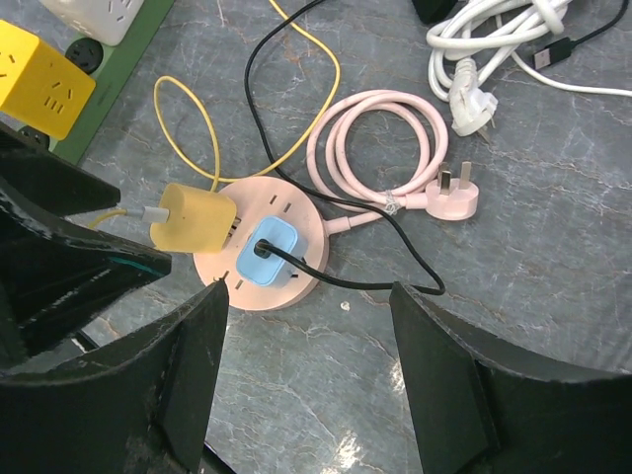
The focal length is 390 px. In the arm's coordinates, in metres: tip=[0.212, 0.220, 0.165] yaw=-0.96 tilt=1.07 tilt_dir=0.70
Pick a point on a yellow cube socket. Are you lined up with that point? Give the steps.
Yellow cube socket: at (39, 80)
Going straight down, the gripper lands at: (343, 303)
Offset right in the image ≈ -0.213 m
Offset up in the image ≈ 0.161 m
Image right, in the arm's axes = (cos(yaw), sin(yaw)) = (cos(-0.96), sin(-0.96)) = (0.574, -0.819)
Image up, in the arm's axes = (-sin(yaw), cos(yaw)) = (0.819, 0.574)
Move = offset right · image right + offset up · image up = -0.213 · (0.574, -0.819) + 0.161 · (0.819, 0.574) = (0.010, 0.267) m
Goal = tip + move = (0.212, 0.220) + (0.010, 0.267) = (0.222, 0.487) m
Distance to move = √(0.010² + 0.267²) = 0.267 m
Lined up (within 0.02 m)? 0.267 ≥ 0.02, so no
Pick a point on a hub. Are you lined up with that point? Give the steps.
Hub: at (268, 297)
Going straight down, the gripper lands at: (343, 303)
Offset right in the image ≈ -0.051 m
Offset up in the image ≈ 0.004 m
Image right, in the arm's axes = (cos(yaw), sin(yaw)) = (cos(-0.96), sin(-0.96)) = (0.574, -0.819)
Image up, in the arm's axes = (-sin(yaw), cos(yaw)) = (0.819, 0.574)
Move = offset right · image right + offset up · image up = -0.051 · (0.574, -0.819) + 0.004 · (0.819, 0.574) = (-0.026, 0.044) m
Goal = tip + move = (0.212, 0.220) + (-0.026, 0.044) = (0.186, 0.264) m
Distance to move = √((-0.026)² + 0.044²) = 0.051 m
Lined up (within 0.02 m)? 0.051 ≥ 0.02, so no
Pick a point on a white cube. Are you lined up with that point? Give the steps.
White cube: at (104, 15)
Going straight down, the gripper lands at: (343, 303)
Offset right in the image ≈ -0.180 m
Offset up in the image ≈ 0.225 m
Image right, in the arm's axes = (cos(yaw), sin(yaw)) = (cos(-0.96), sin(-0.96)) = (0.574, -0.819)
Image up, in the arm's axes = (-sin(yaw), cos(yaw)) = (0.819, 0.574)
Move = offset right · image right + offset up · image up = -0.180 · (0.574, -0.819) + 0.225 · (0.819, 0.574) = (0.081, 0.277) m
Goal = tip + move = (0.212, 0.220) + (0.081, 0.277) = (0.293, 0.497) m
Distance to move = √(0.081² + 0.277²) = 0.289 m
Lined up (within 0.02 m)? 0.289 ≥ 0.02, so no
